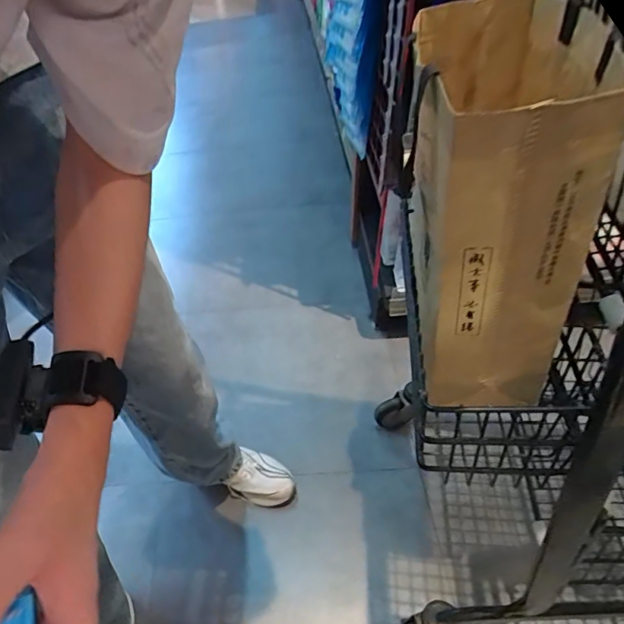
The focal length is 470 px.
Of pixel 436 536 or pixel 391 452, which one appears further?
pixel 391 452

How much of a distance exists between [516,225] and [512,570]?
30.89 inches

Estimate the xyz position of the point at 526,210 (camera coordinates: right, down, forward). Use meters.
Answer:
(0.165, -0.077, 0.403)

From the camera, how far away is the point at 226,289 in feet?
5.331

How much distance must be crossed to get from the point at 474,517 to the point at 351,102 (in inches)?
40.48

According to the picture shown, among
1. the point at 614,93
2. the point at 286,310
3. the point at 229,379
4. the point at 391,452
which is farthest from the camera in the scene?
the point at 286,310

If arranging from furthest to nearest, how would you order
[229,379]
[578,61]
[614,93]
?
[229,379]
[578,61]
[614,93]

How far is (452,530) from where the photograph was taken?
0.986 m

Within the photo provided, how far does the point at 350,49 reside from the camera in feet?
4.029

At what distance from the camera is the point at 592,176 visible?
396 millimetres

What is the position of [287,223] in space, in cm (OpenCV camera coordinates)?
(-10.8, -35.2, 199.0)

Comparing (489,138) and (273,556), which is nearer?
(489,138)

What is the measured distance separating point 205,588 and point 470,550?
1.791ft

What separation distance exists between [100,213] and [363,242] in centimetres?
127.3

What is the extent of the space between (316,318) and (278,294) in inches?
6.52

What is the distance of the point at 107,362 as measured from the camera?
0.274 metres

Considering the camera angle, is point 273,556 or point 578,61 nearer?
point 578,61

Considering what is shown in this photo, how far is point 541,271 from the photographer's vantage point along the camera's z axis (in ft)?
1.436

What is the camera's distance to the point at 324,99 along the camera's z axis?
92.75 inches

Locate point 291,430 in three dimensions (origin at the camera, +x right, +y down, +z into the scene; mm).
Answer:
(-53, 300, 1162)

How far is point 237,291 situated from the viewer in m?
1.613

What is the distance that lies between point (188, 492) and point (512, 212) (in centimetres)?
88.5

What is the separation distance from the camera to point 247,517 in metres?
1.001
